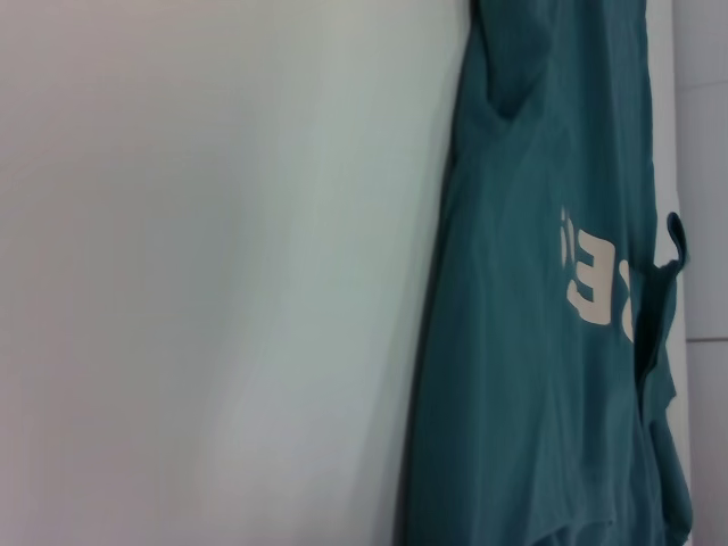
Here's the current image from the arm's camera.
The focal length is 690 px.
How far does the point at (553, 44) lie from the point of view of this shot? Round it.
Answer:
Looks like 27 cm.
How far does the point at (421, 494) lie from the point of view of this shot? Round it.
Answer:
Looks like 20 cm.
How far does the point at (503, 66) lie from the point of view of this shot? Round it.
Answer:
Looks like 27 cm.
How far does the point at (717, 460) lie from the point of view of this shot? Round it.
Answer:
Looks like 88 cm.
